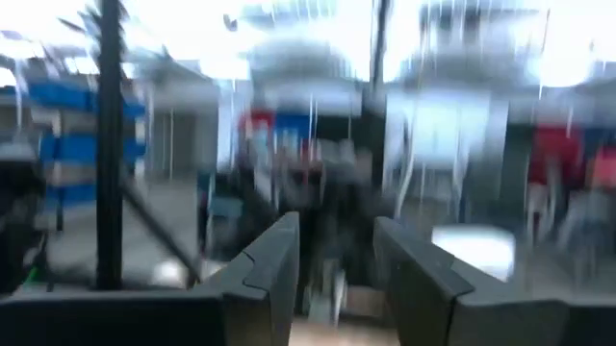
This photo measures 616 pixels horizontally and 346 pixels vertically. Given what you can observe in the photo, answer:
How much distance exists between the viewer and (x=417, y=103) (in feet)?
12.52

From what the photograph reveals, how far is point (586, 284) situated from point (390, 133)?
2.38 m

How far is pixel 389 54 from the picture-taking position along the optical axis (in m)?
3.74

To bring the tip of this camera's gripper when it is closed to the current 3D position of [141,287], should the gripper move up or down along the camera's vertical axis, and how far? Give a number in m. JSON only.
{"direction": "down", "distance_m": 0.206}

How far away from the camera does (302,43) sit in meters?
4.06

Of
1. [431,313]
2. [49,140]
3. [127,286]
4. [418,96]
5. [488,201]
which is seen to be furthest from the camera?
[418,96]

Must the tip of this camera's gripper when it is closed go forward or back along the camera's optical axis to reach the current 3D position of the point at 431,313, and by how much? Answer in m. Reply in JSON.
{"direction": "back", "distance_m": 0.042}

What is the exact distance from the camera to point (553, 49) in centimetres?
336.2

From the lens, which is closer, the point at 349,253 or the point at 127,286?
the point at 349,253

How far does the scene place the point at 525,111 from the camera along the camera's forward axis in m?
3.42

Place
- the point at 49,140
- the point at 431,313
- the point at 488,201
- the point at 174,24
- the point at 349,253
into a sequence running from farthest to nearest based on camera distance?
the point at 174,24, the point at 49,140, the point at 488,201, the point at 349,253, the point at 431,313

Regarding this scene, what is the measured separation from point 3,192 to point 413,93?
3868 millimetres

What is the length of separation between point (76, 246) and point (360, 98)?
3444 mm

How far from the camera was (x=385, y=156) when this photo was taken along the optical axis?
3975 millimetres

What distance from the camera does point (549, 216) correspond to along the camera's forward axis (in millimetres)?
2916

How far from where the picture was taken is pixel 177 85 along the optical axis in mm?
4636

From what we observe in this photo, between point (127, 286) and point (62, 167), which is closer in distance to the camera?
point (127, 286)

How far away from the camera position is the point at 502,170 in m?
2.68

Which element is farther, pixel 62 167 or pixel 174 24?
pixel 174 24

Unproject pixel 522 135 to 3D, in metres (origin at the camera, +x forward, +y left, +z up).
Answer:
(3.410, -2.352, 0.444)

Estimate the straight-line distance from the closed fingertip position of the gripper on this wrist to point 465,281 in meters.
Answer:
0.05

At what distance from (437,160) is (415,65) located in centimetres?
116.4

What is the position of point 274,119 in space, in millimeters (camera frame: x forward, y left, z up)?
(4186, 462, 746)

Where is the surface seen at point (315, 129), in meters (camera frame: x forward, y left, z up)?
(4.066, -0.079, 0.598)

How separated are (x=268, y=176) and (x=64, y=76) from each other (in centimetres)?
338.3

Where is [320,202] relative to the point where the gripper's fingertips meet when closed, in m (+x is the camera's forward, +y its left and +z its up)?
(0.365, -0.007, -0.023)

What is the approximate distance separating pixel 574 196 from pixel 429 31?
2316 millimetres
